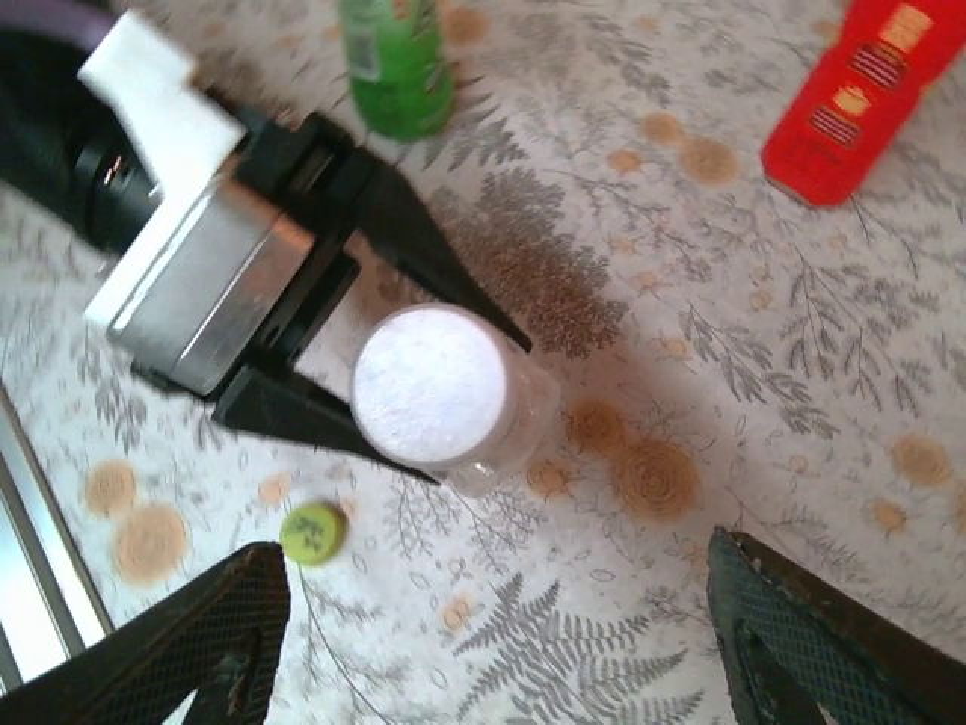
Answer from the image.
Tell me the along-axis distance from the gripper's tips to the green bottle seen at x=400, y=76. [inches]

12.7 in

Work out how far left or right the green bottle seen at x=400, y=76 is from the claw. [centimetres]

left 5.4 cm

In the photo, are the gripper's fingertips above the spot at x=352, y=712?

yes

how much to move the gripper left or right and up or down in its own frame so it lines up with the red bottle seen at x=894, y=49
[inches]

right 7.6 in / up 3.2 in

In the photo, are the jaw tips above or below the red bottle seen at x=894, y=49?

below

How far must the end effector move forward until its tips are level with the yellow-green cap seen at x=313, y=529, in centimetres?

15.3 cm

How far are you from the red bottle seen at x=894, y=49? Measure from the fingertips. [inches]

12.8 in

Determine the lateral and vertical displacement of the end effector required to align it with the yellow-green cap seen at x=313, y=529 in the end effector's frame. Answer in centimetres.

left 8.8 cm / down 13.2 cm

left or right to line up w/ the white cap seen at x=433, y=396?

left

